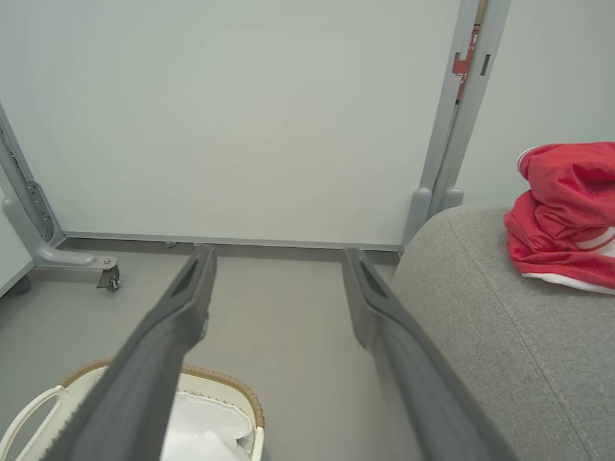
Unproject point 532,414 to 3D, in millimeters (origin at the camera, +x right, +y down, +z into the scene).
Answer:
(168, 138, 251)

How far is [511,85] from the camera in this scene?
0.630 meters

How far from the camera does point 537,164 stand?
0.325 meters

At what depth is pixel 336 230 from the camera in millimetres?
807

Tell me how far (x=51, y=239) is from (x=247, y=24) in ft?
2.529

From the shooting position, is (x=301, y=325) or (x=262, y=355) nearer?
(x=262, y=355)

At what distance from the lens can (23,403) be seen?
505 millimetres

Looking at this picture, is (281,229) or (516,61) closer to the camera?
(516,61)

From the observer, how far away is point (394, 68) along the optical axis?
2.006 ft

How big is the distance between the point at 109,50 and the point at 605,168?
2.545 feet

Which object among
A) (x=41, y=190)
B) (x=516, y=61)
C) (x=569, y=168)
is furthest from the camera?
(x=41, y=190)

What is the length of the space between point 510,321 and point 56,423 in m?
0.555

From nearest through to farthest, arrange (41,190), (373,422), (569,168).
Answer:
(569,168) < (373,422) < (41,190)

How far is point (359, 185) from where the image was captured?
0.740 meters

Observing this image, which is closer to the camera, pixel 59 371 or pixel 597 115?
pixel 59 371

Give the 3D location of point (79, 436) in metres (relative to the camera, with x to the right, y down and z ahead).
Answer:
(-0.038, 0.035, 0.047)

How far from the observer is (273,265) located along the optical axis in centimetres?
85.5

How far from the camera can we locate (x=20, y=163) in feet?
2.282

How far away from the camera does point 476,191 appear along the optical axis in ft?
2.460

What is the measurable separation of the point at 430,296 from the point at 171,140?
0.605 metres

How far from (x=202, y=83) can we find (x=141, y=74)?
0.418 ft

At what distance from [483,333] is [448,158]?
485mm

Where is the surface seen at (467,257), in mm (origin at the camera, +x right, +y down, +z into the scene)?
(184, 31, 388)
